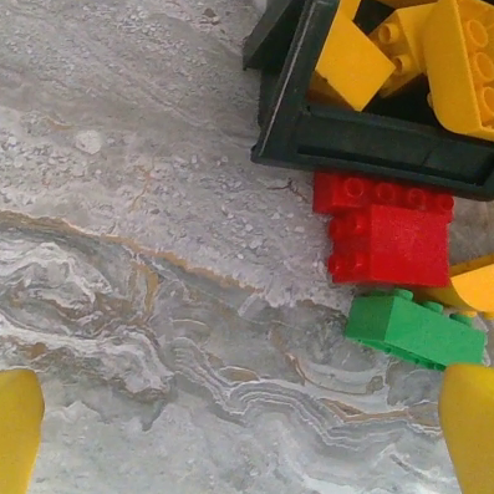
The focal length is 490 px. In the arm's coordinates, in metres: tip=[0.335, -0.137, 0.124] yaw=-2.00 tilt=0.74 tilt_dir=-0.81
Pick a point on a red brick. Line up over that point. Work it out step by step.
Red brick: pixel (390, 242)
Spot straight below the gripper: (148, 359)
Error right in the image ~ 0.092 m
Error up in the image ~ 0.047 m
Image right, in the arm's axes = (cos(yaw), sin(yaw)) = (cos(-2.00), sin(-2.00)) = (-0.416, -0.909)
Image up, in the arm's axes = (-sin(yaw), cos(yaw)) = (0.909, -0.416)
Move = error right * image right + error up * image up = 0.092 * (-0.416, -0.909) + 0.047 * (0.909, -0.416) = (0.004, -0.103) m
Goal = tip + move = (0.335, -0.137) + (0.004, -0.103) = (0.339, -0.240) m
Distance to move = sqrt(0.004**2 + (-0.103)**2) = 0.103 m
Lined up to begin with (within 0.02 m)? 0.103 >= 0.02, so no
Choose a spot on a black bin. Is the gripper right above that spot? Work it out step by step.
Black bin: pixel (375, 148)
Spot straight below the gripper: (148, 359)
Error right in the image ~ 0.082 m
Error up in the image ~ 0.083 m
Image right, in the arm's axes = (cos(yaw), sin(yaw)) = (cos(-2.00), sin(-2.00)) = (-0.416, -0.909)
Image up, in the arm's axes = (-sin(yaw), cos(yaw)) = (0.909, -0.416)
Move = error right * image right + error up * image up = 0.082 * (-0.416, -0.909) + 0.083 * (0.909, -0.416) = (0.041, -0.109) m
Goal = tip + move = (0.335, -0.137) + (0.041, -0.109) = (0.376, -0.246) m
Distance to move = sqrt(0.041**2 + (-0.109)**2) = 0.116 m
Lined up (within 0.02 m)? 0.116 >= 0.02, so no
